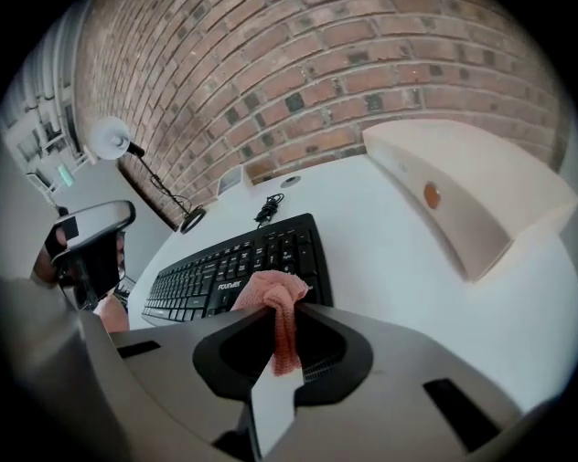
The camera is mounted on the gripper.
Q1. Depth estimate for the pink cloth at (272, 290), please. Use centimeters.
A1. 10.1 cm.

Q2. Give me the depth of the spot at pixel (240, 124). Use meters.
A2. 0.331 m.

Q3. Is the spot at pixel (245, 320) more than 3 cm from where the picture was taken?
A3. Yes.

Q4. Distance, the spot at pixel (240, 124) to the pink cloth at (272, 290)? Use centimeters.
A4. 44.1 cm.

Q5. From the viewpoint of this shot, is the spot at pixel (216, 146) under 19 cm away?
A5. No.

